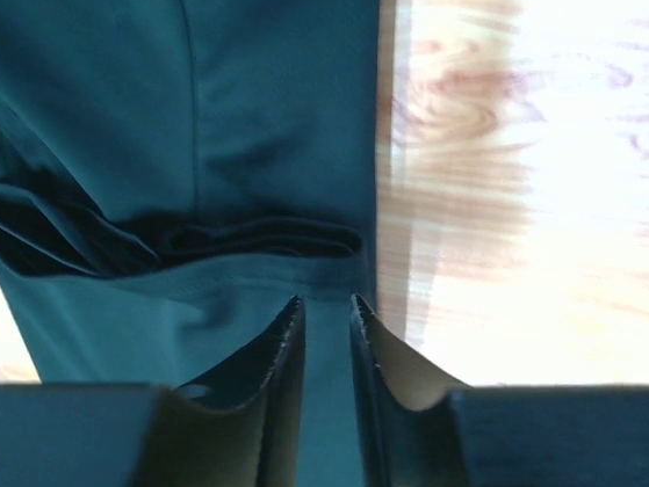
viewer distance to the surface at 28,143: 8.0 in
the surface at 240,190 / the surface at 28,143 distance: 4.2 in
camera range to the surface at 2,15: 6.8 in
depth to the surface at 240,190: 7.1 in
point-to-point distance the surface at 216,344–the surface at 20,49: 5.8 in
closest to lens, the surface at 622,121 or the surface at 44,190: the surface at 622,121
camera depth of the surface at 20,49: 7.0 in
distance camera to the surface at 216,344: 8.5 in
